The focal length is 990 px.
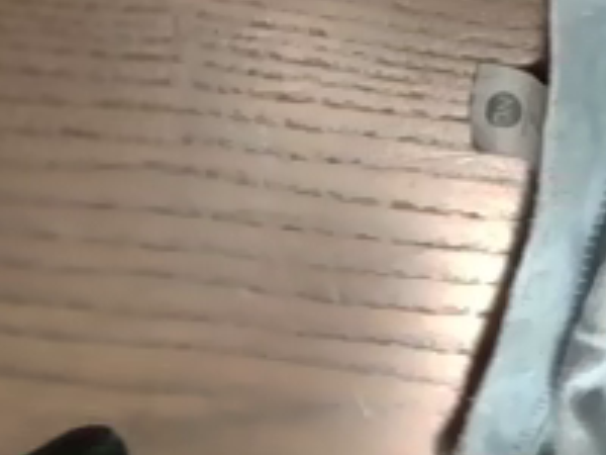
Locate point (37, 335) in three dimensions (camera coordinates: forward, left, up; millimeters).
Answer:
(202, 46, -19)

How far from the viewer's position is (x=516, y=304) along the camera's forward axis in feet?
0.59

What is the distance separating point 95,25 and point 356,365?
3.08 inches

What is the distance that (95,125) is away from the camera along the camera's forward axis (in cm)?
17.9

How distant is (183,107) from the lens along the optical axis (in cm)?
17.5

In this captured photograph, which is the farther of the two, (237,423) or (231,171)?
(237,423)

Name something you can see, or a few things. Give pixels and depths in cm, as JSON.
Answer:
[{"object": "small grey tag", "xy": [507, 110], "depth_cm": 16.7}]

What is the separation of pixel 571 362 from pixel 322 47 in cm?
7.6

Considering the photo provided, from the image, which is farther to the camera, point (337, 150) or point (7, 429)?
point (7, 429)

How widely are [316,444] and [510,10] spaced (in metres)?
0.10

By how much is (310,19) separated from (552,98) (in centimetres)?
4.2

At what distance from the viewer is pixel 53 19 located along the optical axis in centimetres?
17.0

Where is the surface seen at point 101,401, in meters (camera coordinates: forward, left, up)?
(0.208, 0.036, -0.033)

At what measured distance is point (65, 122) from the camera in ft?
0.59

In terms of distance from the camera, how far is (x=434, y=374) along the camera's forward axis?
7.70 inches

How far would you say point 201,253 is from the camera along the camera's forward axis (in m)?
0.19

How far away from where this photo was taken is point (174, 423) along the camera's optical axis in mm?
209
